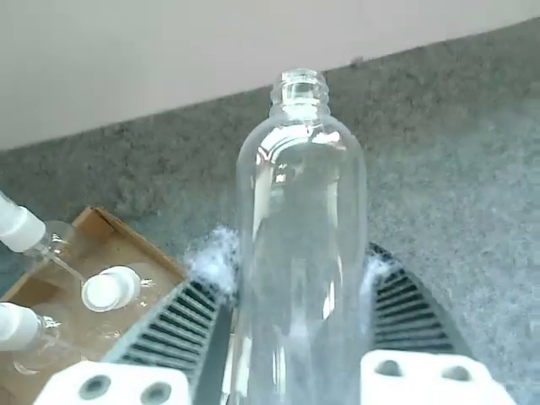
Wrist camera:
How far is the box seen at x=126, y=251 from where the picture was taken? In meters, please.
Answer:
0.343 m
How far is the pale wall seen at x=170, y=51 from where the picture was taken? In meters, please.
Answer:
0.324 m
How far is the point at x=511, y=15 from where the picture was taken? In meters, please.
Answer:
0.388 m
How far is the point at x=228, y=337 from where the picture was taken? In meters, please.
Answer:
0.102 m
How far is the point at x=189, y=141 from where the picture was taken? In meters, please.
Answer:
0.389 m
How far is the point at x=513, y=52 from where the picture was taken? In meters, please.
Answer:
0.402 m
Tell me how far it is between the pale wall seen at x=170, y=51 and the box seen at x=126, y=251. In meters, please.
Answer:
0.178 m
